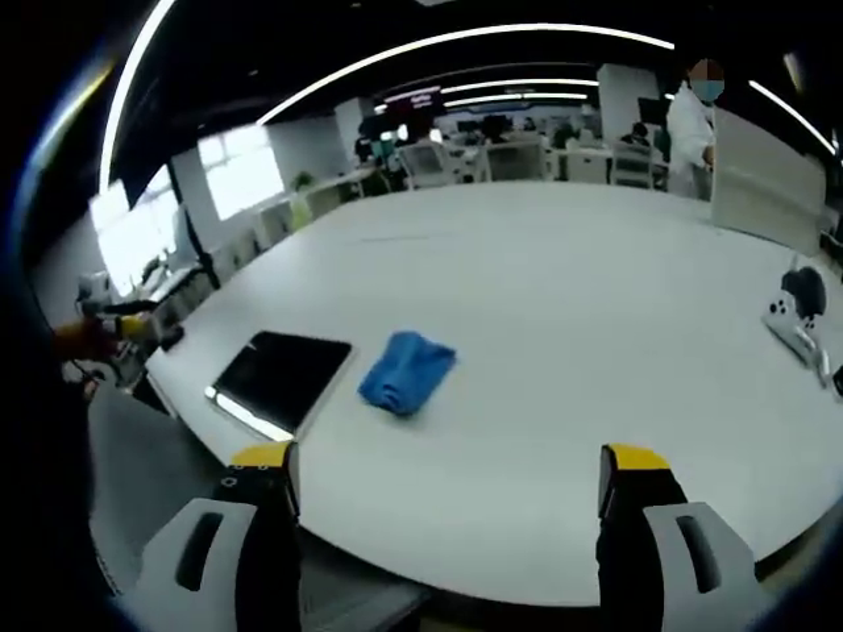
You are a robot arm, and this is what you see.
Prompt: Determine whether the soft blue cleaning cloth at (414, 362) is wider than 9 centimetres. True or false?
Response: false

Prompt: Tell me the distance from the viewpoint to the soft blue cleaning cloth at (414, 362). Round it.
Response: It's roughly 27 centimetres from the lens.

